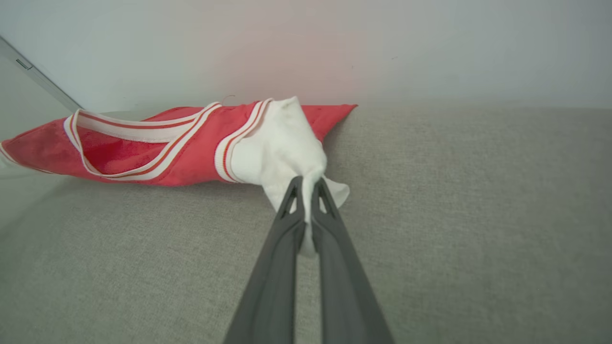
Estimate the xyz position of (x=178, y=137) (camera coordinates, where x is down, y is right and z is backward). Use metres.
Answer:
(-0.032, -0.120, -0.221)

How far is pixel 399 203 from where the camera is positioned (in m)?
0.196

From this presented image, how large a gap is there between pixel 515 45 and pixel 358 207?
1.171ft

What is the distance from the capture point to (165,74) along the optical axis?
1.786ft

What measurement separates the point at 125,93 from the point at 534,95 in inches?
36.70

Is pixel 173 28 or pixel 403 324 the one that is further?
pixel 173 28

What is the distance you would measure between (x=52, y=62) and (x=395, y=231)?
96.3 centimetres

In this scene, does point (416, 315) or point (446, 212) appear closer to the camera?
point (416, 315)

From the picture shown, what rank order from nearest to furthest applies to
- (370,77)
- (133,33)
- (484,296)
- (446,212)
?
(484,296), (446,212), (370,77), (133,33)

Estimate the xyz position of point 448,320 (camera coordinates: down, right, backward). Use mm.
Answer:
(94, 89, -141)

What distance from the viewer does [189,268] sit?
198mm

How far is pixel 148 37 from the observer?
18.71 inches

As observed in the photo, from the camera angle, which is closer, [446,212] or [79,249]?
[446,212]

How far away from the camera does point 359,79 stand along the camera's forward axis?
1.406ft

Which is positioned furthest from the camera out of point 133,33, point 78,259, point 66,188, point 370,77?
point 133,33

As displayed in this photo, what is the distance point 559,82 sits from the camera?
339 mm

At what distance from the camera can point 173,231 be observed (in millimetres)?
226

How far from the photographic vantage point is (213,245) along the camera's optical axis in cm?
20.7

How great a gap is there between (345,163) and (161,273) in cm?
19.7

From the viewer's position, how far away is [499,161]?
205mm

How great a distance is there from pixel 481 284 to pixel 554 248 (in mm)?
61

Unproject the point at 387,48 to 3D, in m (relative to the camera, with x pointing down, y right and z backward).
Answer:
(-0.199, 0.134, -0.375)

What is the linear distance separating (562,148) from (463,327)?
0.193 metres
